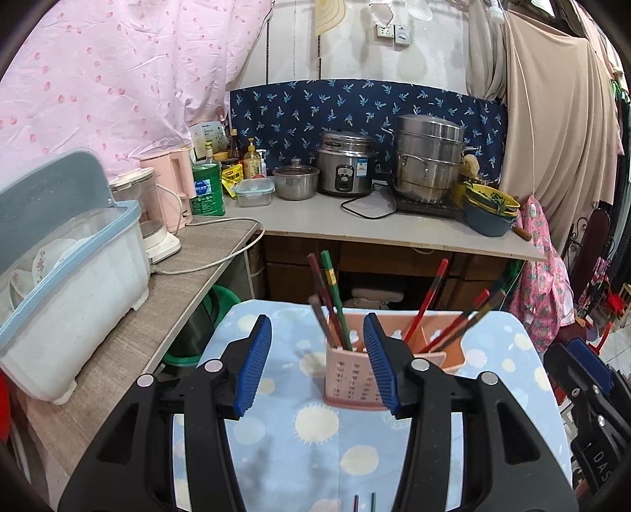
Query: How far is the spot at (475, 208) from where the picture was taken?
Result: 72.0 cm
Query: The spot at (355, 62) is how far from the camera?
Result: 93.7 cm
Query: Distance of the spot at (451, 104) from the lens?
Result: 87.7 cm
Query: Of the spot at (245, 155) and the spot at (391, 361), which one is farther from the camera?
Result: the spot at (245, 155)
Query: What distance separates the spot at (355, 62) from the spot at (391, 361)?
Result: 135.0 cm
